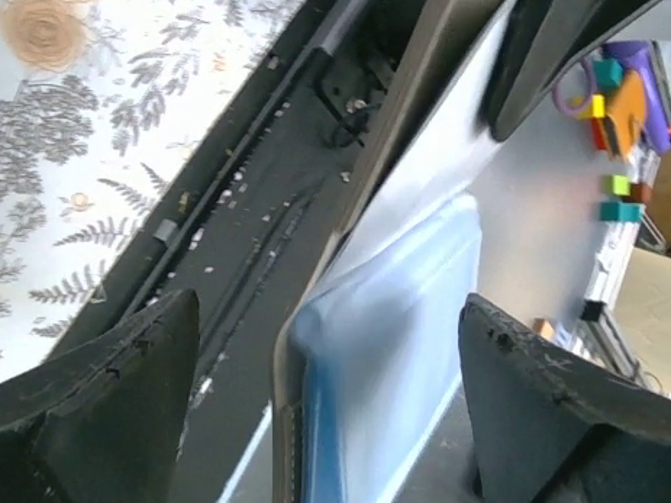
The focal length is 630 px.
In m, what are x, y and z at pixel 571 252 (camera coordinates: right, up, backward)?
(0.290, -0.001, -0.764)

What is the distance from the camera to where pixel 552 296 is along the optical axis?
2.407 ft

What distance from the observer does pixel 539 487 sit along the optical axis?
0.298 feet

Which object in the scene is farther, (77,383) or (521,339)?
(521,339)

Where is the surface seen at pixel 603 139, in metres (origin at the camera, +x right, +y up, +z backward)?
(0.342, 0.142, -0.786)

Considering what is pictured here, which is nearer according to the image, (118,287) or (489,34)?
(489,34)

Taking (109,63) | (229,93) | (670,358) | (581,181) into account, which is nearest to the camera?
(109,63)

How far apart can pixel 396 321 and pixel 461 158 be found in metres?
0.04

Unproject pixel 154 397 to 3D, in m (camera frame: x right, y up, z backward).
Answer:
(-0.033, -0.026, -0.113)

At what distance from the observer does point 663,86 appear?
87.7cm

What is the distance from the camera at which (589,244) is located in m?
0.80

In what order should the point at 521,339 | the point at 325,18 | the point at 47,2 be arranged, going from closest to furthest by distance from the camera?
the point at 521,339
the point at 47,2
the point at 325,18

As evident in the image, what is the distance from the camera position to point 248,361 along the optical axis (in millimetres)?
426

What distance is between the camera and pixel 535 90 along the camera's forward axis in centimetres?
14.6

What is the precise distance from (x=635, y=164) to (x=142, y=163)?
0.76 m

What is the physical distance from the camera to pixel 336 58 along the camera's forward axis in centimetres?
46.3

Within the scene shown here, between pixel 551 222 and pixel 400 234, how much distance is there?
0.62 meters

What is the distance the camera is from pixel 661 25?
0.38 meters

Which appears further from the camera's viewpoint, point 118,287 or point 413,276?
point 118,287

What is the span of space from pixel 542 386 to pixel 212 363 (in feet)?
1.12

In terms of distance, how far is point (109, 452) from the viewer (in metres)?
0.09

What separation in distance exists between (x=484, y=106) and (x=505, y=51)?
0.01 meters

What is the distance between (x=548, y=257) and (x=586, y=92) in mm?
220
